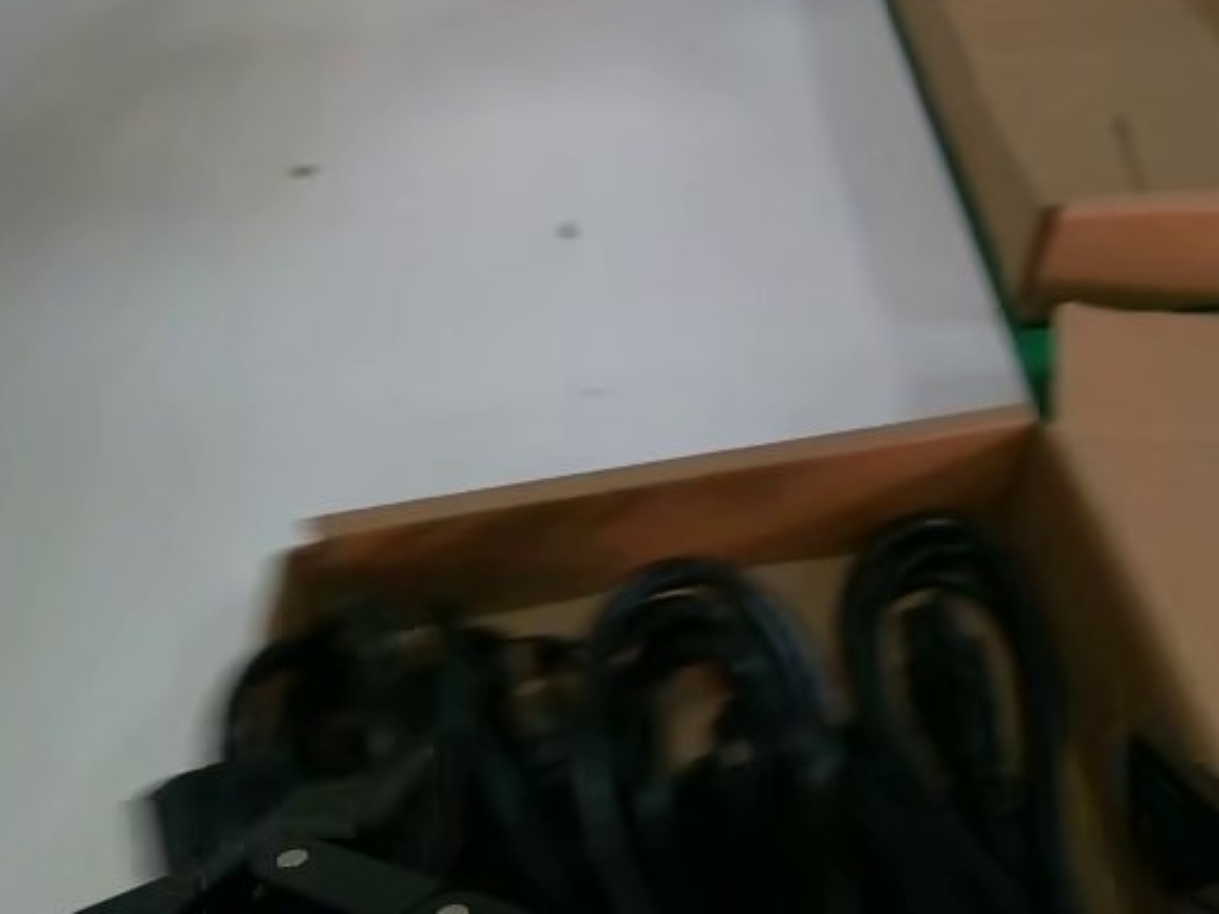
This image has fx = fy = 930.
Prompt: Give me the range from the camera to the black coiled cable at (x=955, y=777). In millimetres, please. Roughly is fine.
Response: 220

